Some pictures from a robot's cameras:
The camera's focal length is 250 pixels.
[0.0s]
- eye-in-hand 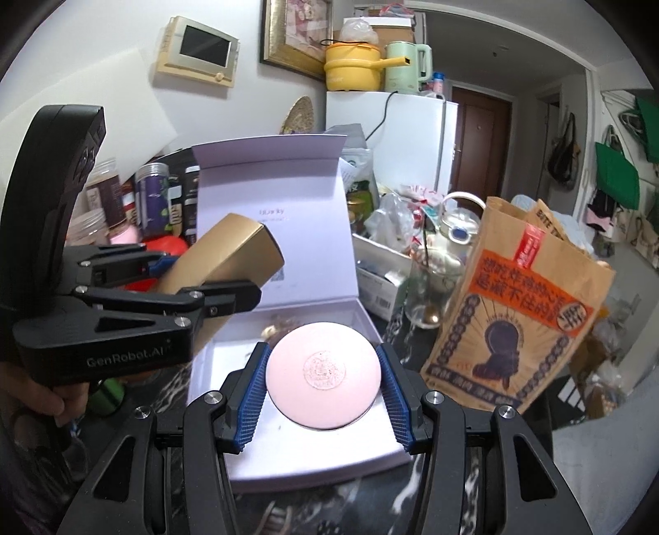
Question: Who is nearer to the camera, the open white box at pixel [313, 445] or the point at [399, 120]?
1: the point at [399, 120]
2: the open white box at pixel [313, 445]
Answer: 2: the open white box at pixel [313, 445]

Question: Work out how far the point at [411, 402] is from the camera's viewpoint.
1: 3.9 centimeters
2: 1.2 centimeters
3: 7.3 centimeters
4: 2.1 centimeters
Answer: 3: 7.3 centimeters

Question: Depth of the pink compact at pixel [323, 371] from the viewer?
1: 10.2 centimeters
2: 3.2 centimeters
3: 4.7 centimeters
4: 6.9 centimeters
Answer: 1: 10.2 centimeters

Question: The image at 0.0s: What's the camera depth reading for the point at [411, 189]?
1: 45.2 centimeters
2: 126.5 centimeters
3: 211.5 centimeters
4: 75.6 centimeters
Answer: 4: 75.6 centimeters

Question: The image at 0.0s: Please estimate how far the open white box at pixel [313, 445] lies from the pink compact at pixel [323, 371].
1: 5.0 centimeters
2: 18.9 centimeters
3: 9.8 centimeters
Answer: 2: 18.9 centimeters

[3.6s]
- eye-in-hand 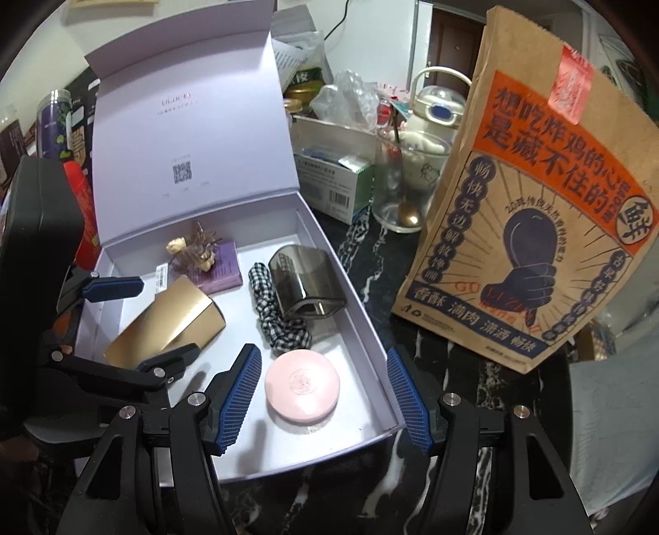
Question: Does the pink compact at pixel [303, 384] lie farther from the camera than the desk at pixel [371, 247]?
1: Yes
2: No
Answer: 2: No

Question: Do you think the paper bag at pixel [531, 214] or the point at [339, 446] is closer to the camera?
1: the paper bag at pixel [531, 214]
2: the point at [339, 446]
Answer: 1: the paper bag at pixel [531, 214]

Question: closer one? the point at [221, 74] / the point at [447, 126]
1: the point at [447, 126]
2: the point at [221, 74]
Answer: 2: the point at [221, 74]

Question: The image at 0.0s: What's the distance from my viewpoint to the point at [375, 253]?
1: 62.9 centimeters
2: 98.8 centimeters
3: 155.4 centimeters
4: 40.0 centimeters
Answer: 4: 40.0 centimeters

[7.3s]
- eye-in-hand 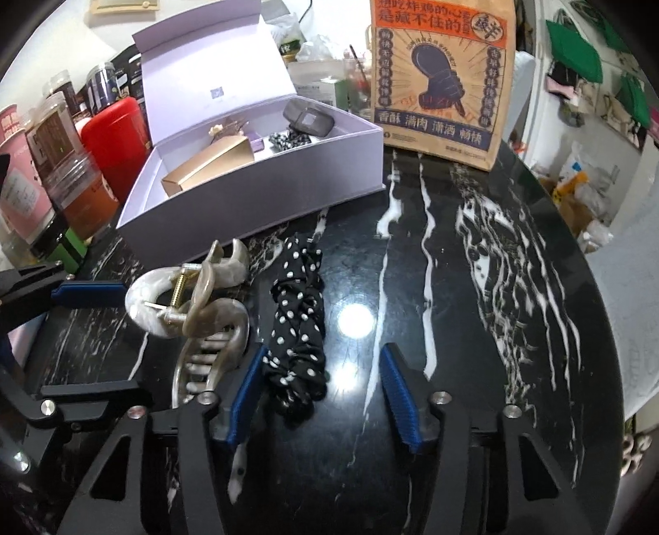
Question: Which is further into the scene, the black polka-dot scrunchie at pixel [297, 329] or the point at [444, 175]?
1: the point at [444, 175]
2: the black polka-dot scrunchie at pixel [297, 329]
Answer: 1: the point at [444, 175]

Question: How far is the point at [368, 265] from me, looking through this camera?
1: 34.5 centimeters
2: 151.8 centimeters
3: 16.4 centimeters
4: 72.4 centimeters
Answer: 3: 16.4 centimeters

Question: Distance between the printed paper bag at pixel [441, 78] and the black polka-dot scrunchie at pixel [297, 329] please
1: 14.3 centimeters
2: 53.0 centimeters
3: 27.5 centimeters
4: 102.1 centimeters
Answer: 3: 27.5 centimeters

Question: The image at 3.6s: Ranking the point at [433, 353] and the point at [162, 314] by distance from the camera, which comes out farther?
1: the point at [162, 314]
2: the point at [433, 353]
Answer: 2: the point at [433, 353]

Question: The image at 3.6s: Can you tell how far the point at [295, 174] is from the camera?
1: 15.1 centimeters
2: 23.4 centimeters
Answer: 2: 23.4 centimeters

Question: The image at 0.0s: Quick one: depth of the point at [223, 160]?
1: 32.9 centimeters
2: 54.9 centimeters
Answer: 1: 32.9 centimeters

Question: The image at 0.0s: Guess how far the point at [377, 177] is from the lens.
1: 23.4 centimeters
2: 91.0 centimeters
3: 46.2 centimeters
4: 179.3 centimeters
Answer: 2: 91.0 centimeters

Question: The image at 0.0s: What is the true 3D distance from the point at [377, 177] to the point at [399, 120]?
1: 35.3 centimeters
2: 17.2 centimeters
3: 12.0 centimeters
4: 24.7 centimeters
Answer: 4: 24.7 centimeters

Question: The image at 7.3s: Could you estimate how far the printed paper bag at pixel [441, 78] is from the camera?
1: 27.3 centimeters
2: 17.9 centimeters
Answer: 2: 17.9 centimeters

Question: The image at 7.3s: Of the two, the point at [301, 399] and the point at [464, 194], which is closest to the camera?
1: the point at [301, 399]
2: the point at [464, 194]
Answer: 1: the point at [301, 399]

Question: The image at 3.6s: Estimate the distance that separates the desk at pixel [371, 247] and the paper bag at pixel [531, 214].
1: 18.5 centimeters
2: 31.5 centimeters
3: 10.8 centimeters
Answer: 1: 18.5 centimeters

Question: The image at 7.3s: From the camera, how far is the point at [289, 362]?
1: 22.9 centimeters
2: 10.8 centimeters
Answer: 2: 10.8 centimeters

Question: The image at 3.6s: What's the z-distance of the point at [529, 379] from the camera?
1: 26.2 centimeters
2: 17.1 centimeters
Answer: 2: 17.1 centimeters

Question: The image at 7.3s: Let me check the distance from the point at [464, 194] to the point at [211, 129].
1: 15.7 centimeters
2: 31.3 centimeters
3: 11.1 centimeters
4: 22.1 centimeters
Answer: 2: 31.3 centimeters

